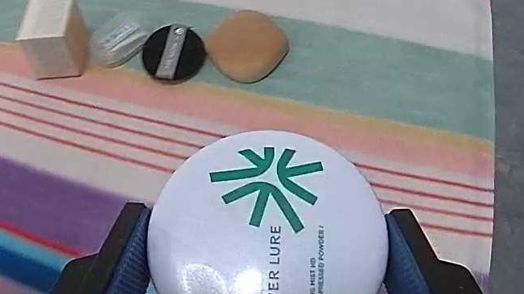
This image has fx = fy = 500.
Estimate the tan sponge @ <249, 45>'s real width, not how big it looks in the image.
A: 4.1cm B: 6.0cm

B

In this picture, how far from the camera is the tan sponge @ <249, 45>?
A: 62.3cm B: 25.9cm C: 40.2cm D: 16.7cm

C

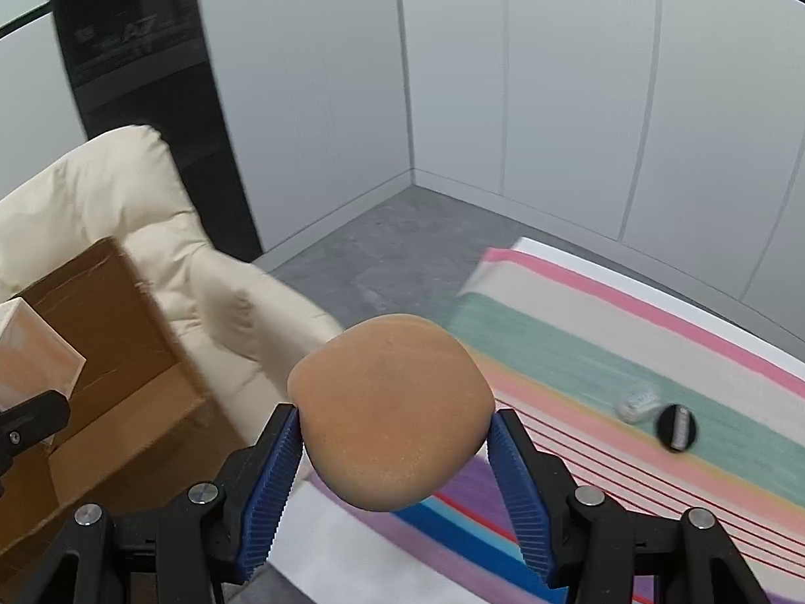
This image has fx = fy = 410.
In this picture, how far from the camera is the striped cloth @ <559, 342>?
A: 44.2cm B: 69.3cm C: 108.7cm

A

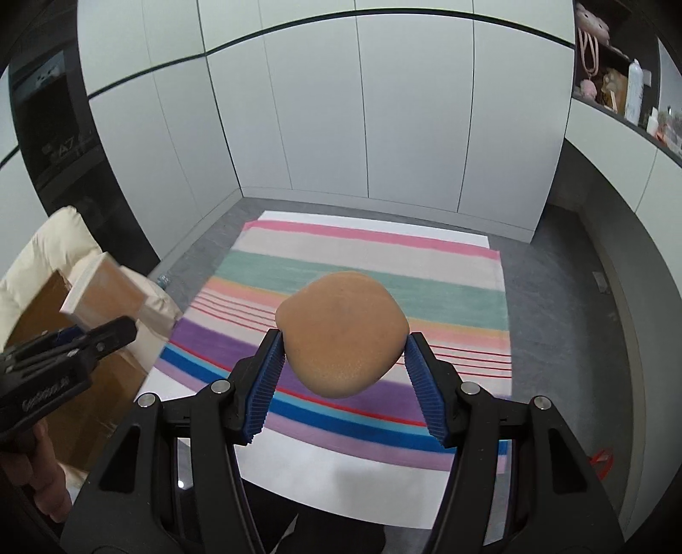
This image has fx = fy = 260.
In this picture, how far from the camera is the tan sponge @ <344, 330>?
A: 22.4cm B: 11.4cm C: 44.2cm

B

